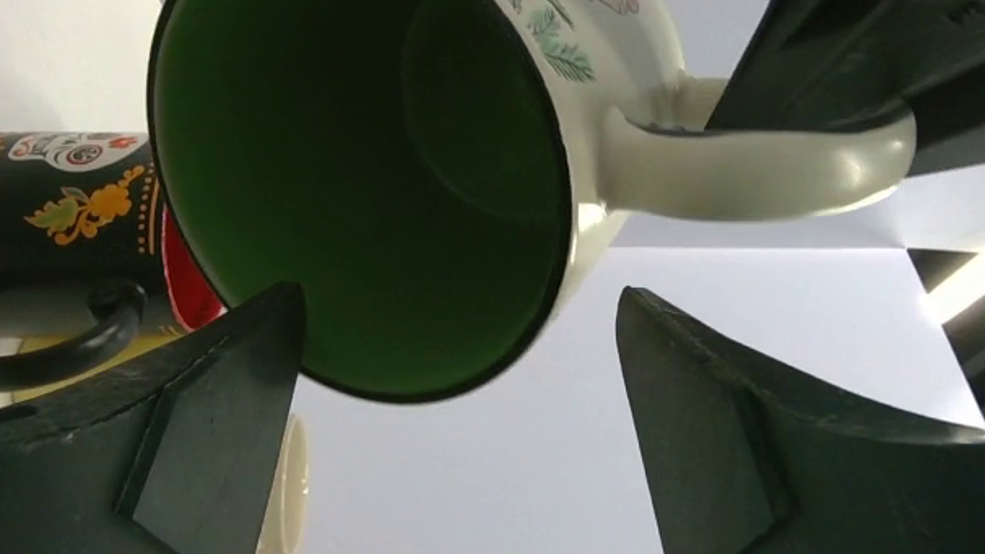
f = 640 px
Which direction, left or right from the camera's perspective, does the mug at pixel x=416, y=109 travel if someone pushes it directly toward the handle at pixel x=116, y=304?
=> left
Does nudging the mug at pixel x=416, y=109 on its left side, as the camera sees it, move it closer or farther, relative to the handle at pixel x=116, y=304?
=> farther
